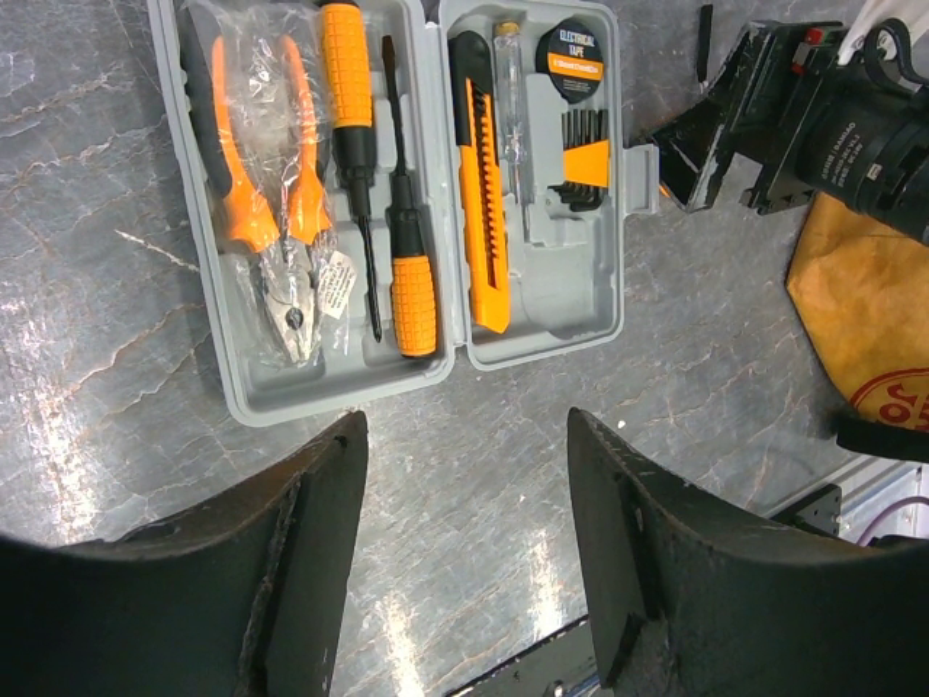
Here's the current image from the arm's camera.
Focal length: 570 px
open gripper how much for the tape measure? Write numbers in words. two inches
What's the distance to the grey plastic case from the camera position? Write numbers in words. fifteen inches
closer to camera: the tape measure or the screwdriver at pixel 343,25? the screwdriver
